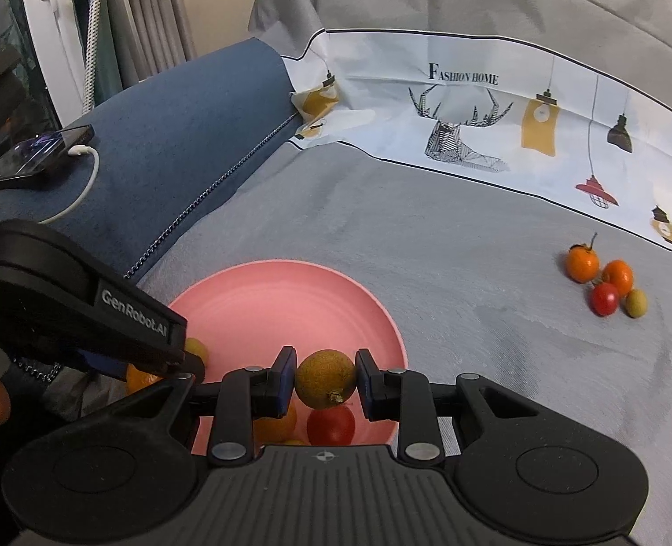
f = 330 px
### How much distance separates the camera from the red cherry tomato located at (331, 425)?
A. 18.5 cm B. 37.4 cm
A.

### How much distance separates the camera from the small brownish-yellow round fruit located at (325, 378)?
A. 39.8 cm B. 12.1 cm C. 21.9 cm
B.

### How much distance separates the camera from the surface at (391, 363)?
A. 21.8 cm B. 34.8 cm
A.

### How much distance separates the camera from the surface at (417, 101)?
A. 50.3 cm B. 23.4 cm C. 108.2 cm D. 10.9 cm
A.

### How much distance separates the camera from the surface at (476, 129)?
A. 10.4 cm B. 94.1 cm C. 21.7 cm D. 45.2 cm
D.

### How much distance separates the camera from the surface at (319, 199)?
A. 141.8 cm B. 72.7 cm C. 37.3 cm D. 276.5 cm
C.

